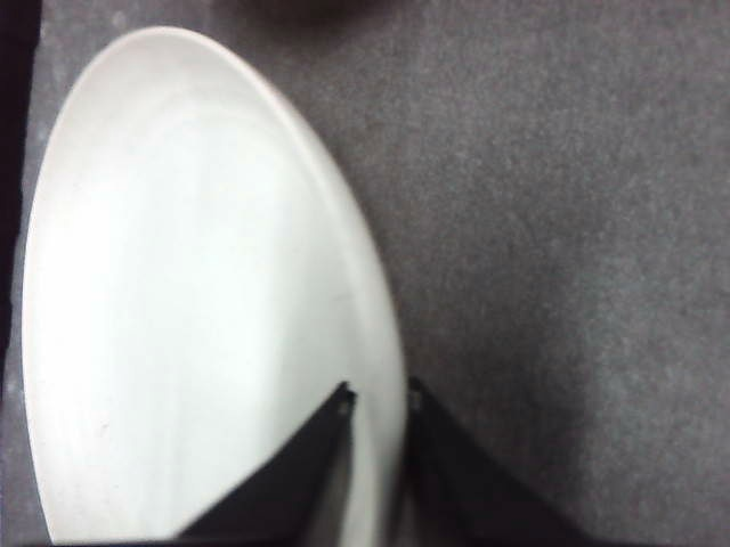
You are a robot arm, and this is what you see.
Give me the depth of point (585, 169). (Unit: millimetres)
Approximately 136 mm.
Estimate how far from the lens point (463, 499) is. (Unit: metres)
I'd estimate 0.077 m.
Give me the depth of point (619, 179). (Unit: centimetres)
Approximately 13.2 cm.
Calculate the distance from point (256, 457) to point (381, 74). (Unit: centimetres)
13.1 cm
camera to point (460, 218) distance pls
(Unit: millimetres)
The depth is 152 mm.
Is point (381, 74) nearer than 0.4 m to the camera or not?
Yes.
